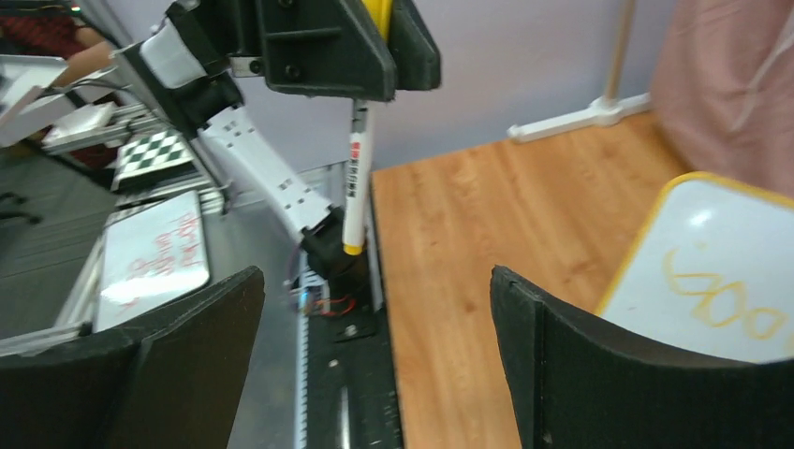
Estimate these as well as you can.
The forward offset of the whiteboard @ [698, 295] from the gripper's fingertips along the gripper's pointing direction is 92 millimeters.
Relative to the jaws, the side-to-side position of the white marker is 10 millimeters left.
Projected onto the approach axis, the distance from the fingertips to the white marker comes to 58 millimeters.
The arm's lateral step to align the jaws with the whiteboard @ [698, 295] is 266 millimeters right.
